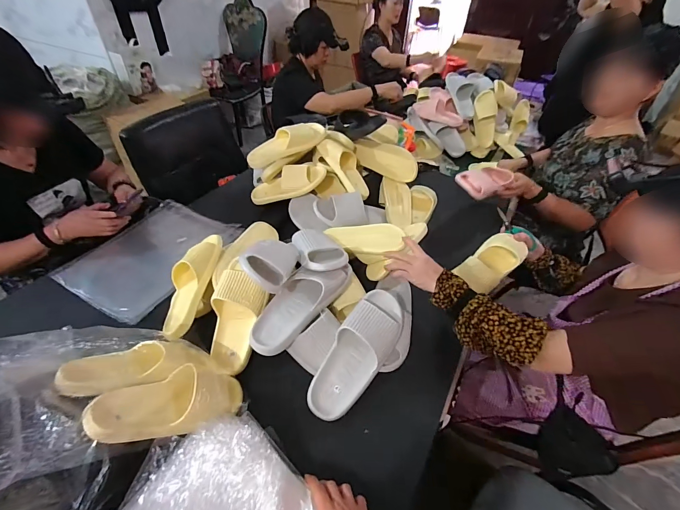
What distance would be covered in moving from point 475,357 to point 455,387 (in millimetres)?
314

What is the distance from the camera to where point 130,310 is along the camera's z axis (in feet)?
2.461

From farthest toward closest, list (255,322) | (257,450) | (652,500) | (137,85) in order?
(137,85) > (652,500) > (255,322) > (257,450)

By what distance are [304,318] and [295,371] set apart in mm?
109

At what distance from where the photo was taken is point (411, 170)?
3.450 feet

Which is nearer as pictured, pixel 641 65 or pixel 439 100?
pixel 641 65

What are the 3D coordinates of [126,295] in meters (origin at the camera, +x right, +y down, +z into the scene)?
(-0.499, 0.096, 0.762)

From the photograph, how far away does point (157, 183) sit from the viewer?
52.41 inches

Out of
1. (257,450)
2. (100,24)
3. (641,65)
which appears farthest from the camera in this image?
(100,24)

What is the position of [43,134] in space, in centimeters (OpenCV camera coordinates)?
(-79.2, -32.2, 86.7)

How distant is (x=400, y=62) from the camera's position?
93.48 inches

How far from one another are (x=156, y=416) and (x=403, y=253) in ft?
1.911

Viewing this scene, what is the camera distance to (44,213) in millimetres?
878

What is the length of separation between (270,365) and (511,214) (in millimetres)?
1012

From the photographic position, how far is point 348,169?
1054mm

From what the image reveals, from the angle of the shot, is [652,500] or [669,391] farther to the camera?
[652,500]

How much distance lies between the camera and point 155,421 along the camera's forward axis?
514mm

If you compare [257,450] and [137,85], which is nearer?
[257,450]

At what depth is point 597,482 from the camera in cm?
123.4

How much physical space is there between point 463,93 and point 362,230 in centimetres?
126.0

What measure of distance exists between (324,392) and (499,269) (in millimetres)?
551

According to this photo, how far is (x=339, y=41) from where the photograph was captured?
1577 mm

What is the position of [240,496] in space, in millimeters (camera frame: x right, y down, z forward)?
(-142, 343, 462)
